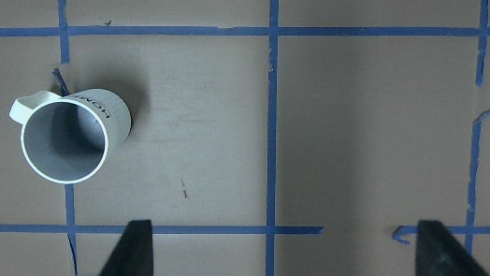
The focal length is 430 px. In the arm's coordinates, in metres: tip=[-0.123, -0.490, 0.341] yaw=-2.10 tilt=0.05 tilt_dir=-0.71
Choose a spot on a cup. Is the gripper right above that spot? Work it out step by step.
Cup: pixel (71, 132)
Spot straight below the gripper: (258, 106)
Error right in the image ≈ -0.217 m
Error up in the image ≈ -0.026 m
Image right, in the arm's axes = (cos(yaw), sin(yaw)) = (cos(-2.10), sin(-2.10)) = (-0.505, -0.863)
Image up, in the arm's axes = (-sin(yaw), cos(yaw)) = (0.863, -0.505)
Move = error right × image right + error up × image up = -0.217 × (-0.505, -0.863) + (-0.026) × (0.863, -0.505) = (0.087, 0.200) m
Target = tip + move = (-0.123, -0.490) + (0.087, 0.200) = (-0.036, -0.290) m
Length of the move = √(0.087² + 0.200²) = 0.218 m
Lined up (within 0.02 m)? 0.218 ≥ 0.02, so no
